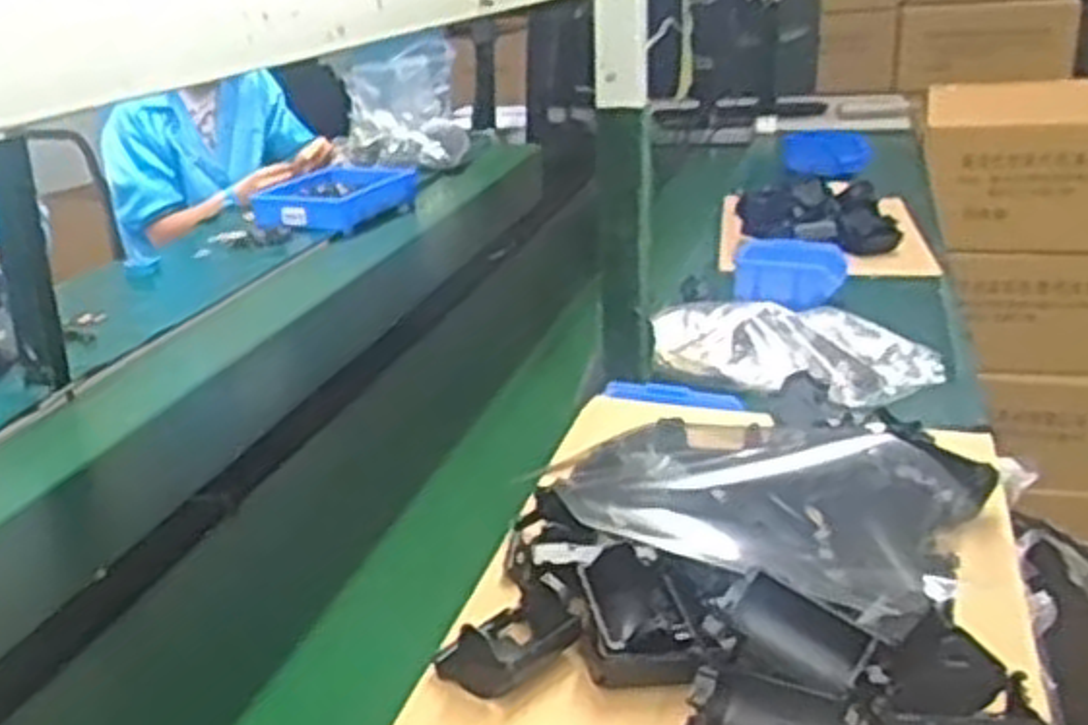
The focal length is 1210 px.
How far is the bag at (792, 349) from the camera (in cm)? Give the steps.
Opposite edges: (652, 328), (946, 373)
Real size ≈ 31.0 cm
Size in pixels = √((946 - 652)² + (373 - 328)²) = 297 px
Depth = focal length × real size / size in pixels = 1210 × 31.0 / 297 = 126.3 cm
